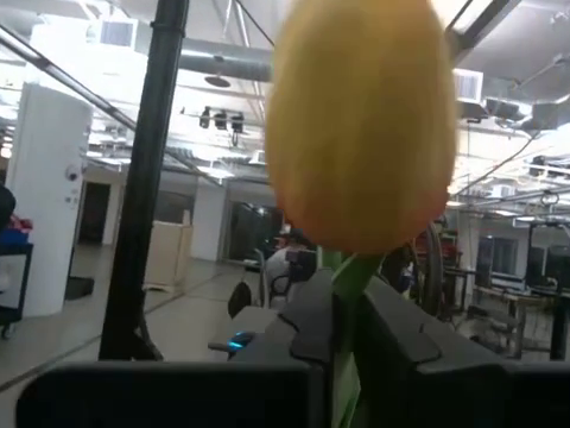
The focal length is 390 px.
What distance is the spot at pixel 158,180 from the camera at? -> 59.0cm
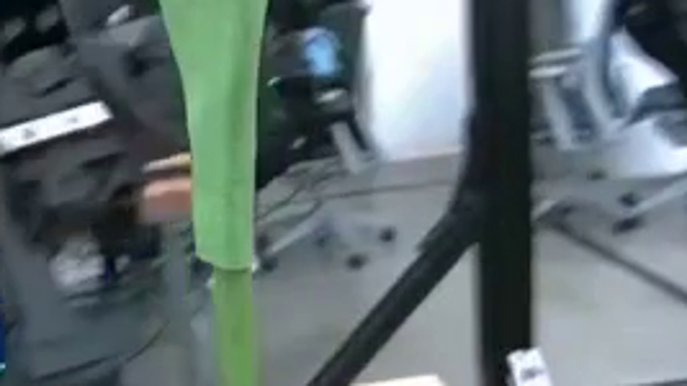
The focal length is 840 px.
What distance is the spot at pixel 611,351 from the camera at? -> 273.5cm
